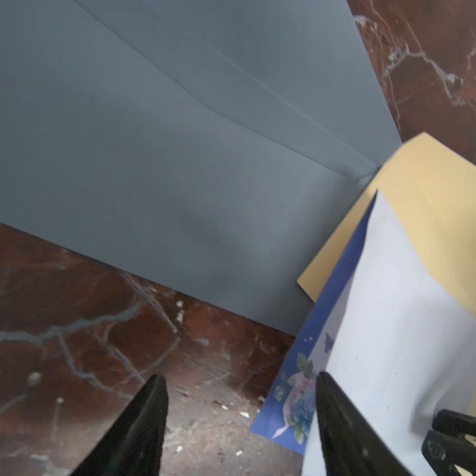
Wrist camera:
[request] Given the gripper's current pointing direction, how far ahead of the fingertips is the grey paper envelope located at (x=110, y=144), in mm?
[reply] 57mm.
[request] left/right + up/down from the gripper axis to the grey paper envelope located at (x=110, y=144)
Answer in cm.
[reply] 5.7cm to the left, 6.9cm up.
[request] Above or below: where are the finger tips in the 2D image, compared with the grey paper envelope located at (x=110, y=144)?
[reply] Below.
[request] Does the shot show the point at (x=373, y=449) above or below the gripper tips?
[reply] Below.
